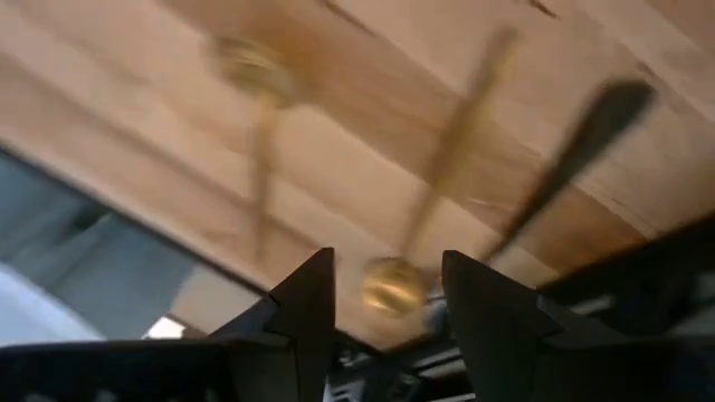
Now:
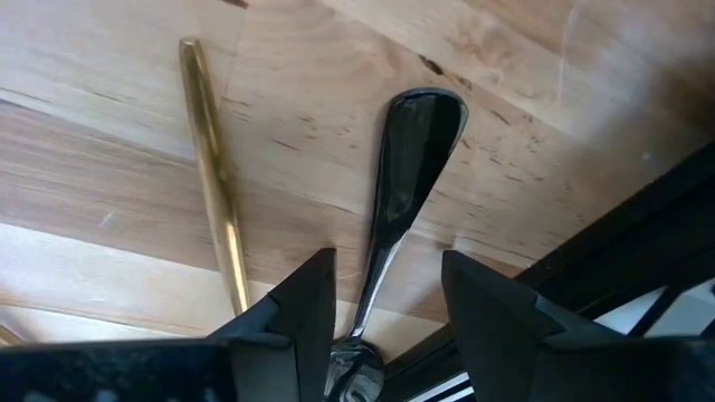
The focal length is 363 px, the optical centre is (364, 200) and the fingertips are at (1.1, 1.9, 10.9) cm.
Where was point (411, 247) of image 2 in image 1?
[570, 197]
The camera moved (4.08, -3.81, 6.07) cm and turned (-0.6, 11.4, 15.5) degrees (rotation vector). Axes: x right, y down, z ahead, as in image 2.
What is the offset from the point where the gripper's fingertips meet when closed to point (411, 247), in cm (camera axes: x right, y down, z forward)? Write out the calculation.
In image 1: (570, 197)
Lens distortion: small
With the camera's turn undone = (570, 197) rotated by (0.6, -11.4, -15.5) degrees = (476, 152)
Shift in y = 152 - 247 = -95 px
Pixels from centre = 152 - 200 = -48 px
Depth = (focal length · move down - pixels from centre · move ahead) / shift = (363 · (-3.81) - (-48) · 6.07) / (-95) = (-1383.03 - (-291.36)) / (-95) = -1091.67 / (-95) = 11.5 cm
Right of the camera = (x - centre x) · depth / focal length = (411 - 364) · 11.5 / 363 = 1.5 cm
Down from the camera = (y - centre y) · depth / focal length = (247 - 200) · 11.5 / 363 = 1.5 cm
From the fingertips = (right, down, depth) - fingertips = (1.5, 1.5, 11.5) - (1.1, 1.9, 10.9) = (0.4, -0.4, 0.6) cm
Between the fingers? maybe
